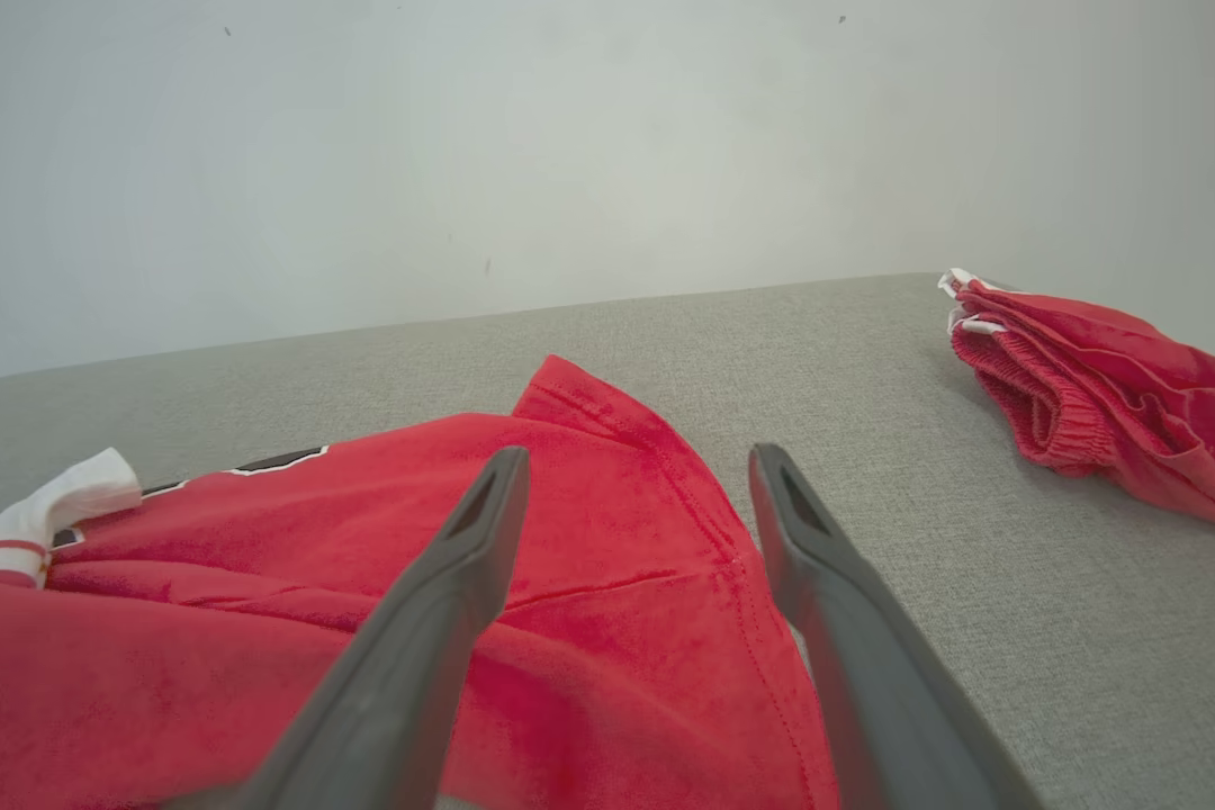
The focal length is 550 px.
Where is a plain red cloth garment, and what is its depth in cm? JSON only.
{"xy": [1130, 408], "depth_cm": 22.1}
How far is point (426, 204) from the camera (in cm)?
57.9
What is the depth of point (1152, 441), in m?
0.208
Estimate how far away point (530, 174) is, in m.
0.571
